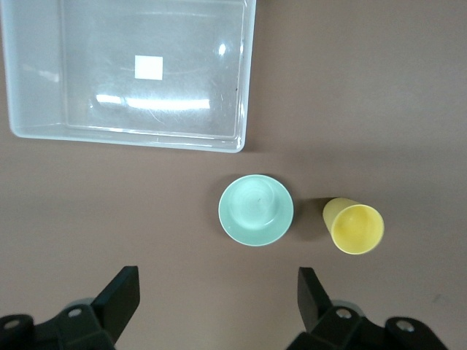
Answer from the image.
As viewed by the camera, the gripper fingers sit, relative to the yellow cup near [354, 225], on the left.
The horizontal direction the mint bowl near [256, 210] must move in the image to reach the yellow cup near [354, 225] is right.
